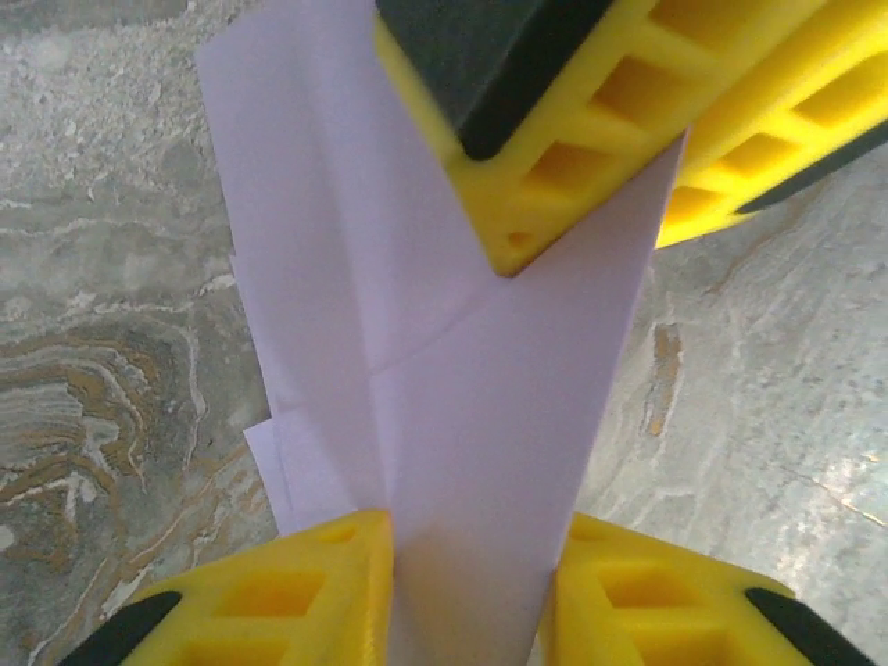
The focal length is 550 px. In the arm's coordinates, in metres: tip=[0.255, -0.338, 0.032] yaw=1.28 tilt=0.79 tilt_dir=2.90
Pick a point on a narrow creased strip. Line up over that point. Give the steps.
Narrow creased strip: pixel (472, 416)
Going straight down, the gripper lands at: (458, 538)
Offset right in the picture ≈ 0.003 m
Offset up in the picture ≈ 0.020 m
Picture right, in the arm's axes = (cos(yaw), sin(yaw)) = (cos(1.28), sin(1.28)) = (0.287, 0.958)
Picture up, in the arm's axes = (-sin(yaw), cos(yaw)) = (-0.958, 0.287)
Move = offset right × picture right + offset up × picture up = 0.003 × (0.287, 0.958) + 0.020 × (-0.958, 0.287) = (-0.018, 0.009) m
Goal = tip + move = (0.255, -0.338) + (-0.018, 0.009) = (0.237, -0.329) m
Length of the move = √((-0.018)² + 0.009²) = 0.02012 m
Lined up before the move (within 0.02 m)? 0.02012 ≥ 0.02, so no
